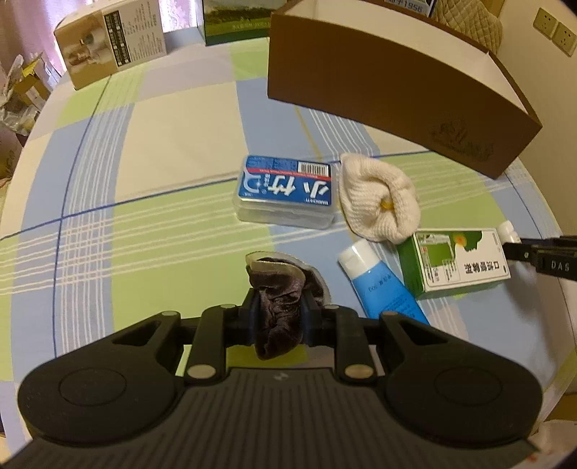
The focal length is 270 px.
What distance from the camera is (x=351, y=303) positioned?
8.03 inches

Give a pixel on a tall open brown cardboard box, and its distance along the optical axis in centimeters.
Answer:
(397, 90), 24.7 centimeters

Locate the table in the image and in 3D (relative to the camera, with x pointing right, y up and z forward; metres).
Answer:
(152,173), at (-0.134, 0.058, 0.251)

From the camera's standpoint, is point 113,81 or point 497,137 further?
point 113,81

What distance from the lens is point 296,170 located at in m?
0.23

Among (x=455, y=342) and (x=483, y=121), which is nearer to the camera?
(x=455, y=342)

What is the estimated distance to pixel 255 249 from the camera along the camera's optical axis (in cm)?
22.2

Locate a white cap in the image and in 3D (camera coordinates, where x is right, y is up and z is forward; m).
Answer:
(360, 258), at (0.059, -0.021, 0.194)

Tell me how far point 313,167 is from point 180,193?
0.413 feet

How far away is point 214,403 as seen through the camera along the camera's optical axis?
0.160ft

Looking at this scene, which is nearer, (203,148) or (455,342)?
(455,342)

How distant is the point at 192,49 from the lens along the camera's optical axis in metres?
0.38

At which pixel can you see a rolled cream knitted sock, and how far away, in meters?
[379, 202], 0.201 meters

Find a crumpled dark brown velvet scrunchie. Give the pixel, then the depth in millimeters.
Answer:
[278, 307], 139 millimeters

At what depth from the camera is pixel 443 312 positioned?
0.658 ft

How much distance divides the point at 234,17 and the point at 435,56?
0.37 meters

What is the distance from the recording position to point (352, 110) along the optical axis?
0.29 m

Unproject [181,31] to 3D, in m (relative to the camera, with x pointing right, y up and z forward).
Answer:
(-0.212, 0.420, 0.427)

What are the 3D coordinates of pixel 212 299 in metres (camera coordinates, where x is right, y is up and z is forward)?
(-0.053, -0.054, 0.199)

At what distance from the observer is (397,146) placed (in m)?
0.29

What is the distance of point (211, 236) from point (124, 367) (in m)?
0.17

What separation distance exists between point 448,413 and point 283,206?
187 mm

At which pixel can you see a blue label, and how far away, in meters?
[287, 191], 0.214 meters
